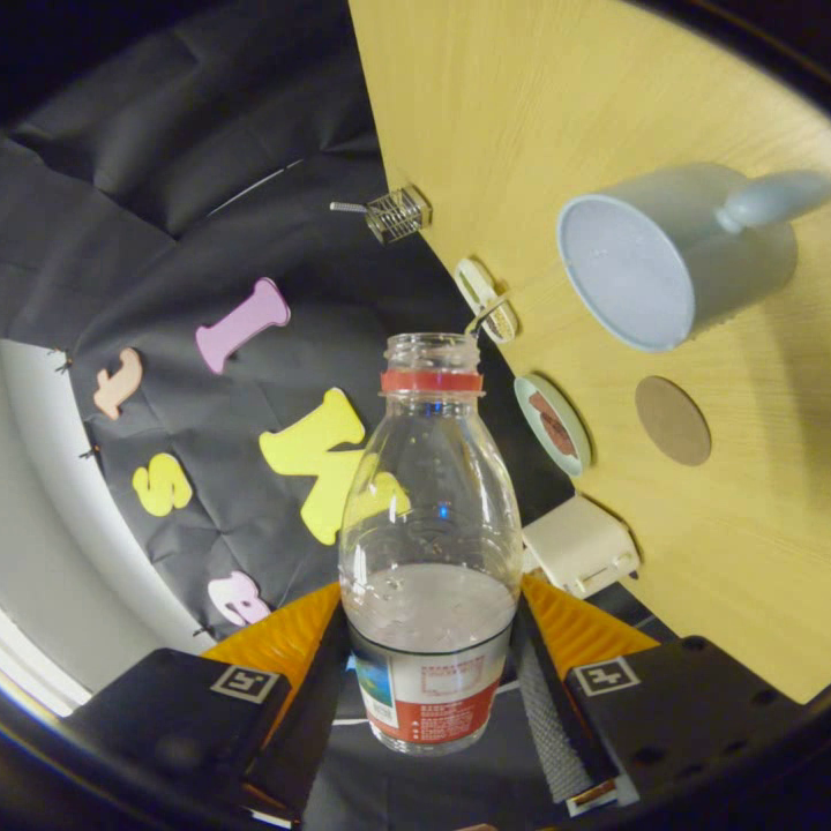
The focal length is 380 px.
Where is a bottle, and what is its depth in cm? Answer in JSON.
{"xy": [432, 526], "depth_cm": 9.7}
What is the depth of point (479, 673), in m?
0.094
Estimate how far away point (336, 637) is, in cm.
10.0
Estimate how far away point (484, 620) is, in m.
0.094
